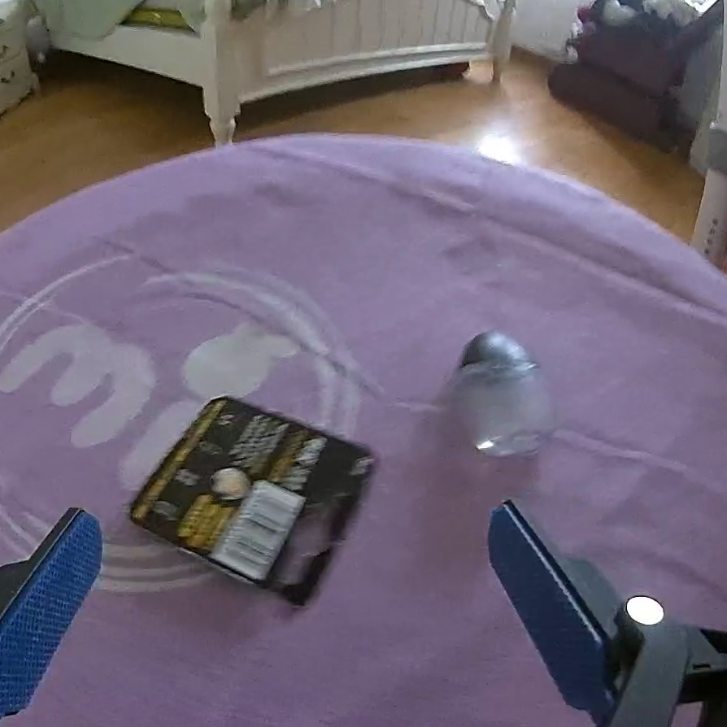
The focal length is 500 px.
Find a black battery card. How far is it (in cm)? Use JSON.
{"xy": [254, 492], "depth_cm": 15.6}
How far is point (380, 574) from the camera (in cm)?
14.4
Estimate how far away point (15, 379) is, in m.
0.183
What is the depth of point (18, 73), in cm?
194.1
